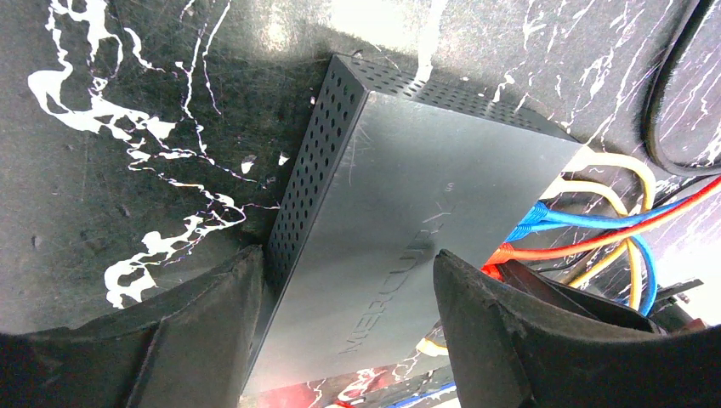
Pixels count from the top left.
Find the depth of pixel [368, 376]. (in m) 0.295 metres
How long would a straight line from the switch near [408, 195] to pixel [598, 56] be? (in m) 0.102 metres
What depth does the camera see the switch near [408, 195] at? (in m) 0.119 metres
Pixel [620, 123] vs pixel [473, 53], which is nearer the lens? Pixel [473, 53]
Which is nearer in depth, pixel [598, 56] or pixel [553, 192]? Pixel [598, 56]
please estimate depth for pixel [529, 337]
(in m) 0.069 metres
